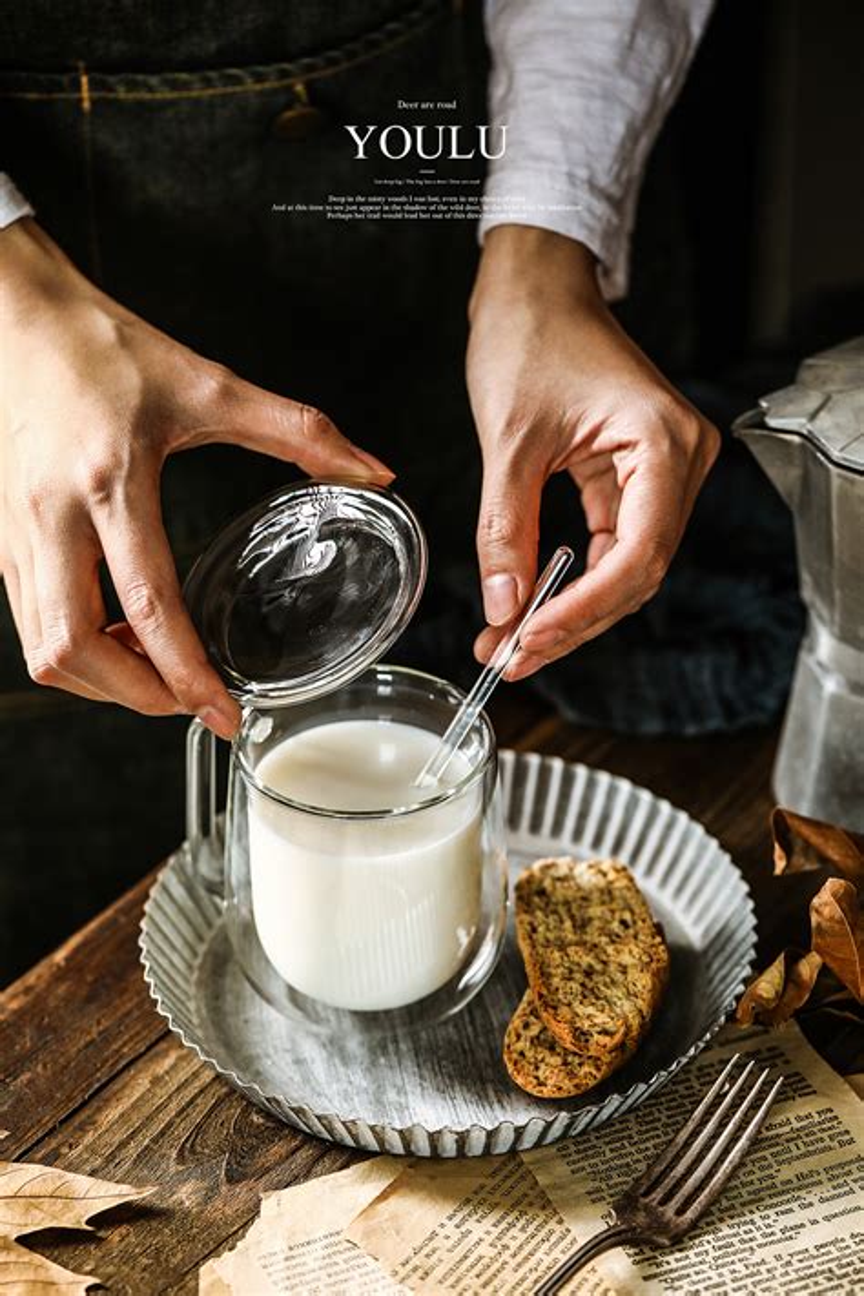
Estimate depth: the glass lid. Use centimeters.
Roughly 72.0 cm.
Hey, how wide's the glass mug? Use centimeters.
Something like 11.5 cm.
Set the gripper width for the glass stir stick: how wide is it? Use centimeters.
That'd be about 0.6 cm.
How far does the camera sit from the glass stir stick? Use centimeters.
The depth is 72.4 cm.
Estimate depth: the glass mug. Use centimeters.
Its depth is about 70.2 cm.
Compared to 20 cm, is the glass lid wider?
no
